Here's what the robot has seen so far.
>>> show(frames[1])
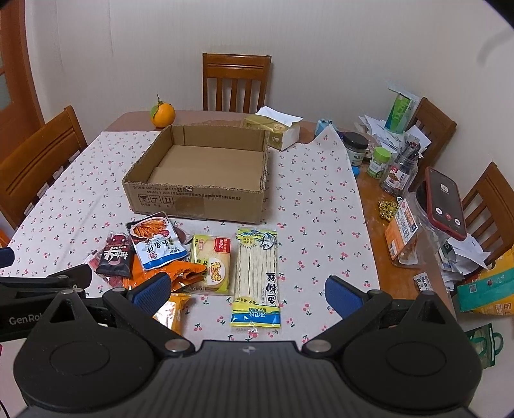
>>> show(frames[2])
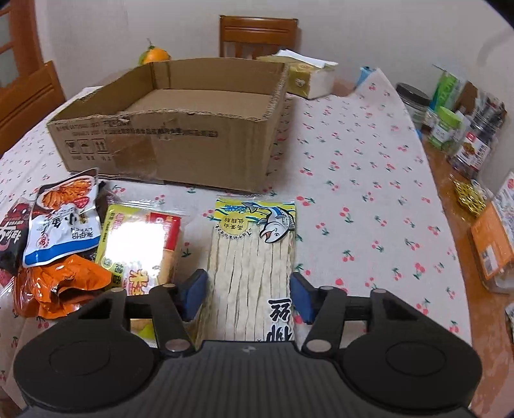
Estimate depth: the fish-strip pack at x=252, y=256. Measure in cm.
17.1 centimetres

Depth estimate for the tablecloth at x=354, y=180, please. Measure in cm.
24.3 centimetres

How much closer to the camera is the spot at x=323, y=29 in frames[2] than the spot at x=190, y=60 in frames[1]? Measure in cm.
31.0 centimetres

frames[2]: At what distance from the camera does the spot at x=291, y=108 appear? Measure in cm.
35.1 centimetres

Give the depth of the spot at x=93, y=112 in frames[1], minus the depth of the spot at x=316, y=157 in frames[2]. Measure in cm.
115.3 centimetres

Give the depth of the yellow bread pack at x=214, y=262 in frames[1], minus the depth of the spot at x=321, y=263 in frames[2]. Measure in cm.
16.6 centimetres

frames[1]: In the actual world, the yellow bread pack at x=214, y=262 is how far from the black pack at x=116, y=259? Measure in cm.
15.3 centimetres

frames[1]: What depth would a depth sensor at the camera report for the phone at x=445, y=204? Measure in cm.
28.3 centimetres

